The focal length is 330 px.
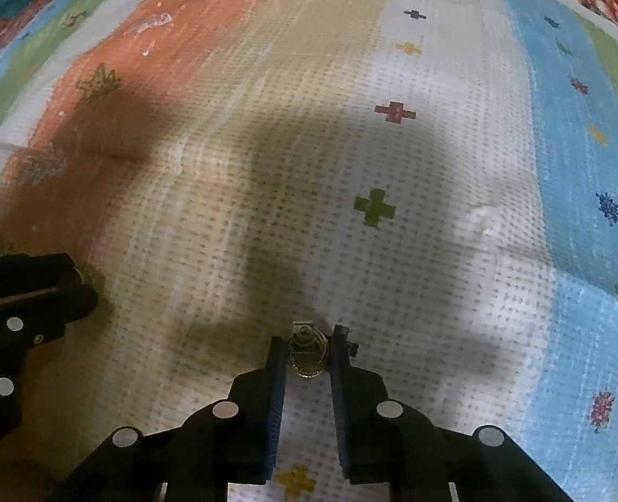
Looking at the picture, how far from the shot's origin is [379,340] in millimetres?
117

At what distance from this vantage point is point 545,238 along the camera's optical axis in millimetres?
125

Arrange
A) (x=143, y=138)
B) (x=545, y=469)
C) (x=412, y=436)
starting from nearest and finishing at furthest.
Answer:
(x=412, y=436) < (x=545, y=469) < (x=143, y=138)

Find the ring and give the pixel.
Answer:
(82, 277)

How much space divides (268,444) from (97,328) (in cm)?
10.2

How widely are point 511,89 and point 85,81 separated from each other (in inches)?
11.13

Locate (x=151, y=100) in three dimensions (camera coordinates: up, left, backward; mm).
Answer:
(87, 90, -159)

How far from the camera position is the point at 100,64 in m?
0.175

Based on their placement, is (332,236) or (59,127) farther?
(59,127)

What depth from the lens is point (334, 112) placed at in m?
0.150

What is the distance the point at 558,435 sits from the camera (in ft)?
0.321

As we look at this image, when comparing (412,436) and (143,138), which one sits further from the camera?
(143,138)

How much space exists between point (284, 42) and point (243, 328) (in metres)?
0.164

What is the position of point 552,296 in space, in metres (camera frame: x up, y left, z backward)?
(-0.018, -0.107, -0.115)

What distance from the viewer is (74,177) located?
146mm

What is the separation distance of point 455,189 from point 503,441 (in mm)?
105

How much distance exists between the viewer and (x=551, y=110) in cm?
15.7

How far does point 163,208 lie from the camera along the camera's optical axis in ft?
0.452
